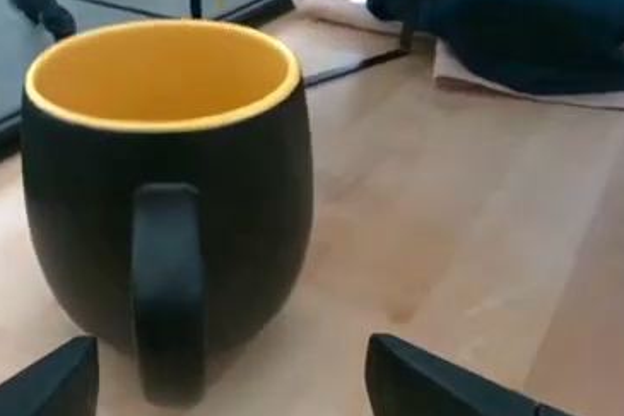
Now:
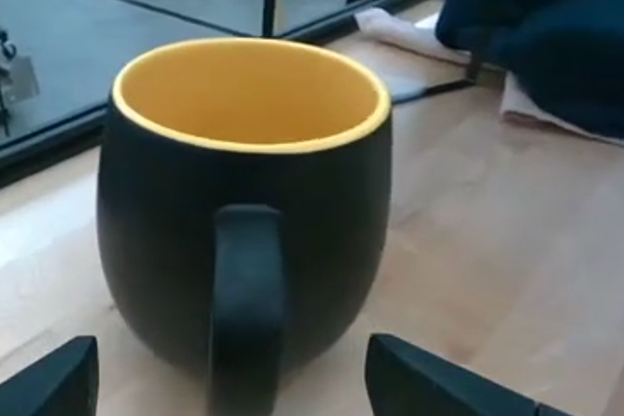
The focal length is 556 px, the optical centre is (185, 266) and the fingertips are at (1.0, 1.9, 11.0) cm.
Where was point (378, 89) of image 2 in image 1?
[288, 59]
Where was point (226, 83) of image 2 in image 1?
[144, 66]
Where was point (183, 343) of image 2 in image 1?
[122, 329]
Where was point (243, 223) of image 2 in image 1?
[159, 203]
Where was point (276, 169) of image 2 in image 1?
[189, 146]
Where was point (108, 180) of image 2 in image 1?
[30, 173]
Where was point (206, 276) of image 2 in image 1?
[125, 259]
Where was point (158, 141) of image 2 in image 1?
[71, 129]
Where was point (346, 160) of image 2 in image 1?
[260, 130]
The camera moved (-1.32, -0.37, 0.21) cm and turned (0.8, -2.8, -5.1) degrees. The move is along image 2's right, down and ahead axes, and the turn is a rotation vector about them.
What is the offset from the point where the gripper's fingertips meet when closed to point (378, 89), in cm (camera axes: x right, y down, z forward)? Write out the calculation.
In image 1: (288, 59)
Lens distortion: small
Without the rotation = (288, 59) rotated by (-0.8, 2.8, 5.1) degrees = (334, 77)
Shift in x = 334 - 378 = -44 px
Pixels from centre = 334 - 185 = 149 px
Depth = (focal length × move right - pixels from centre × move ahead) / shift = (556 × (-1.32) - 149 × 0.21) / (-44) = (-733.92 - 31.29) / (-44) = -765.21 / (-44) = 17.4 cm
Right of the camera = (x - centre x) × depth / focal length = (378 - 185) × 17.4 / 556 = 6.0 cm
Down from the camera = (y - centre y) × depth / focal length = (89 - 266) × 17.4 / 556 = -5.5 cm
From the fingertips = (right, down, depth) - fingertips = (6.0, -5.5, 17.4) - (1.0, 1.9, 11.0) = (5.0, -7.4, 6.4) cm
Between the fingers? no
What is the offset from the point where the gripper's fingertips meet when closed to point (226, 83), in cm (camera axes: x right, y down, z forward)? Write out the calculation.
In image 1: (144, 66)
Lens distortion: small
Without the rotation = (144, 66) rotated by (-0.8, 2.8, 5.1) degrees = (189, 73)
Shift in x = 189 - 226 = -37 px
Pixels from centre = 189 - 185 = 4 px
Depth = (focal length × move right - pixels from centre × move ahead) / shift = (556 × (-1.32) - 4 × 0.21) / (-37) = (-733.92 - 0.84) / (-37) = -734.76 / (-37) = 19.9 cm
Right of the camera = (x - centre x) × depth / focal length = (226 - 185) × 19.9 / 556 = 1.5 cm
Down from the camera = (y - centre y) × depth / focal length = (83 - 266) × 19.9 / 556 = -6.5 cm
From the fingertips = (right, down, depth) - fingertips = (1.5, -6.5, 19.9) - (1.0, 1.9, 11.0) = (0.5, -8.4, 8.9) cm
Between the fingers? no
